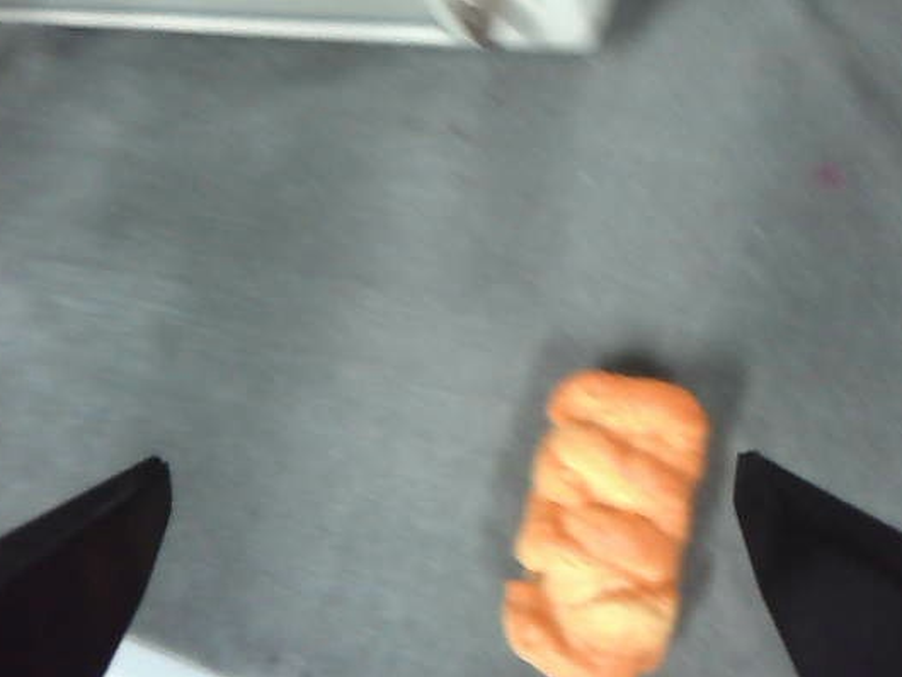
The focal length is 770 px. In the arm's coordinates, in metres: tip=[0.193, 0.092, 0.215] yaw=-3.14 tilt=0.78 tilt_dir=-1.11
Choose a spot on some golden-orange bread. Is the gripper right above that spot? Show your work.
Golden-orange bread: at (620, 460)
Going straight down, the gripper lands at: (629, 516)
Error right in the image ≈ -0.002 m
Error up in the image ≈ 0.019 m
Image right, in the arm's axes = (cos(yaw), sin(yaw)) = (cos(-3.14), sin(-3.14)) = (-1.000, -0.002)
Image up, in the arm's axes = (-sin(yaw), cos(yaw)) = (0.002, -1.000)
Move = error right × image right + error up × image up = -0.002 × (-1.000, -0.002) + 0.019 × (0.002, -1.000) = (0.002, -0.019) m
Goal = tip + move = (0.193, 0.092) + (0.002, -0.019) = (0.195, 0.073) m
Length of the move = √(0.002² + (-0.019)²) = 0.019 m
Lined up (within 0.02 m)? 0.019 < 0.02, so yes
